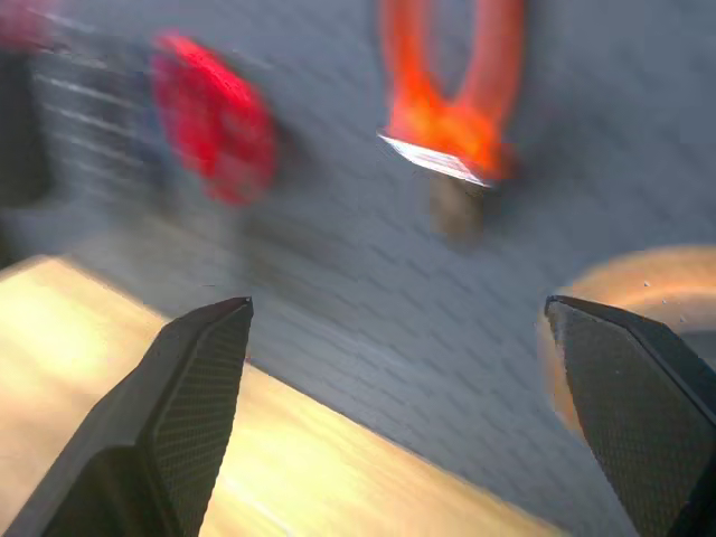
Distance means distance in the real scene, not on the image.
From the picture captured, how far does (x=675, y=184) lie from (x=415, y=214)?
114 millimetres

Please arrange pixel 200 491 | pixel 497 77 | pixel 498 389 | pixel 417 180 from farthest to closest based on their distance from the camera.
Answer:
pixel 498 389 > pixel 417 180 > pixel 497 77 > pixel 200 491

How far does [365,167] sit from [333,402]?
0.707ft

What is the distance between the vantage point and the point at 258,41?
0.228m

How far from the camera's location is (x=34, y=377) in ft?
1.311

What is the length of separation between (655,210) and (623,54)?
64mm

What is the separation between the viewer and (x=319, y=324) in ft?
1.071

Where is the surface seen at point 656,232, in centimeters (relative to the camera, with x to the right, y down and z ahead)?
(12.9, -1.5, 18.5)

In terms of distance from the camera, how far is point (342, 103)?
0.731ft

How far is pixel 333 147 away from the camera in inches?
9.41

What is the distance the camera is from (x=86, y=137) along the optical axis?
1.165 feet

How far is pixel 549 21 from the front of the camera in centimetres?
16.6

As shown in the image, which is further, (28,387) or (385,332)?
(28,387)

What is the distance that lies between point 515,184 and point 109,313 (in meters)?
0.429

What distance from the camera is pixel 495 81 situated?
18.5 cm

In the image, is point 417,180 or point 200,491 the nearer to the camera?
point 200,491

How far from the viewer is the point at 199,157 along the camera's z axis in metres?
0.272

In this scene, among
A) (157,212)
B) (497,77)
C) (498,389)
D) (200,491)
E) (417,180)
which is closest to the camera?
(200,491)

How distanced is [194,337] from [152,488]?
24 millimetres

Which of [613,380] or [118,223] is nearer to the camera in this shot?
[613,380]

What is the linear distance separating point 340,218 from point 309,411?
192 millimetres

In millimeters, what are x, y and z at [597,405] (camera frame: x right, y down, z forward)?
(47, 26, 83)

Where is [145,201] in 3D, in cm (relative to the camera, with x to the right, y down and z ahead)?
(-16.9, -5.4, 35.9)
